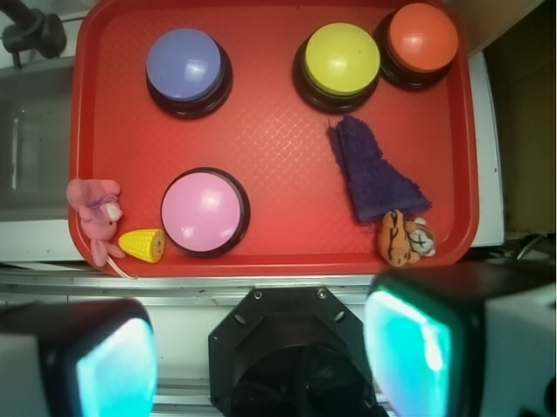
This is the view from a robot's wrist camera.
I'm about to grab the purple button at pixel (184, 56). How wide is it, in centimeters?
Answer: 6.9 centimeters
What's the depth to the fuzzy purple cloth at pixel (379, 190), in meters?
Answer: 0.272 meters
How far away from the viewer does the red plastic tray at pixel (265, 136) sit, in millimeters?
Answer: 287 millimeters
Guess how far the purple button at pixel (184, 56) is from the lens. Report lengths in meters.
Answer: 0.255 meters
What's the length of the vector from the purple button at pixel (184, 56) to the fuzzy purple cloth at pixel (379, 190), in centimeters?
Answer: 22.0 centimeters
